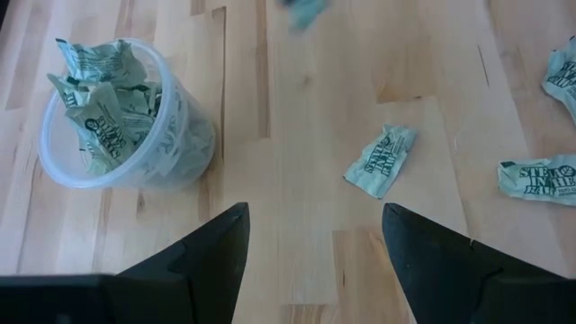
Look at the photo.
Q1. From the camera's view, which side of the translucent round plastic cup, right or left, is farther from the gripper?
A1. left

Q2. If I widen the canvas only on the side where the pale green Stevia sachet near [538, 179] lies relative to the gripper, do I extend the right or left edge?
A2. right

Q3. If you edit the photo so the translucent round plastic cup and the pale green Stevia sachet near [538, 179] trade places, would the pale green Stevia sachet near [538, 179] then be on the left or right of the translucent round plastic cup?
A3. left

